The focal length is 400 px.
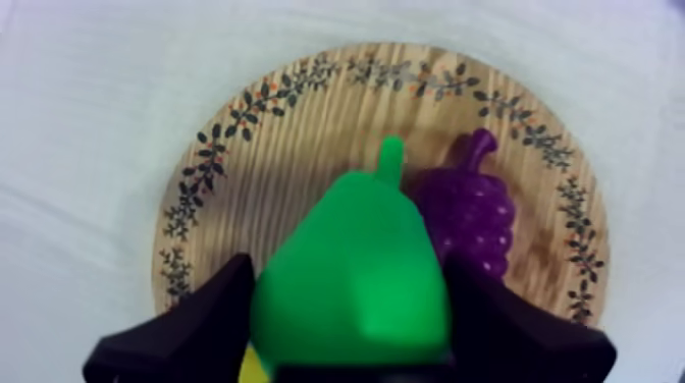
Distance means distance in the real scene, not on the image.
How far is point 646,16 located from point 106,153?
1.468 ft

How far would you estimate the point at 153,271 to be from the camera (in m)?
0.245

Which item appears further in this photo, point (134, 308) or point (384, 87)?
point (134, 308)

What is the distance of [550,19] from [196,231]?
0.290m

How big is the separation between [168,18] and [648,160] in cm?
38.2

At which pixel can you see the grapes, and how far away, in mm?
(471,219), 196 mm

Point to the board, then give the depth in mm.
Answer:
(305, 75), 235 mm

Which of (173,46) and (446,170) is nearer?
(446,170)

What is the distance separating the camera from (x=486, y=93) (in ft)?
0.771

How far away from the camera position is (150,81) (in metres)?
0.250

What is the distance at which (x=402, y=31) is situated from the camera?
24.2cm

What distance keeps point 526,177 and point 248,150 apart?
182 millimetres

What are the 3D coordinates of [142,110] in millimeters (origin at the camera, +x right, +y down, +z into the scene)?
(-143, -60, 252)

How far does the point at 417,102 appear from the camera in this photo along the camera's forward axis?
238 millimetres

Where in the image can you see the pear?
(357,276)

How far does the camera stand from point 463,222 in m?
0.197

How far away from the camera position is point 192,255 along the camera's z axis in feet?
0.809

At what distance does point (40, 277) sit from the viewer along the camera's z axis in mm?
268

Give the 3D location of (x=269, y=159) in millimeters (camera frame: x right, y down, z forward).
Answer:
(-45, -22, 244)

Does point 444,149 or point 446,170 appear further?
point 444,149
